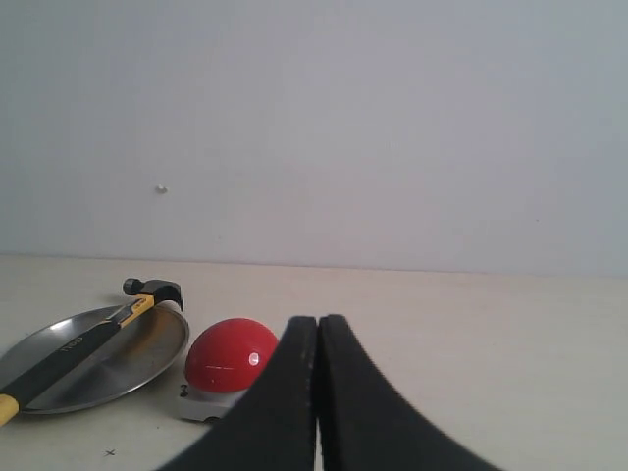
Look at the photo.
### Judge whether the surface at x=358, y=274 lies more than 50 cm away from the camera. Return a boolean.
true

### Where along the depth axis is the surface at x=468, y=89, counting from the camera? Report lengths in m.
0.598 m

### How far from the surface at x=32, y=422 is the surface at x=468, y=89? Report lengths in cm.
58.5 cm

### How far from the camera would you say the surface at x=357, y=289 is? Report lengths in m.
0.654 m

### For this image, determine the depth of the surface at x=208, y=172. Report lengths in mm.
731 mm

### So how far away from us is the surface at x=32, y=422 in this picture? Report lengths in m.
0.448 m

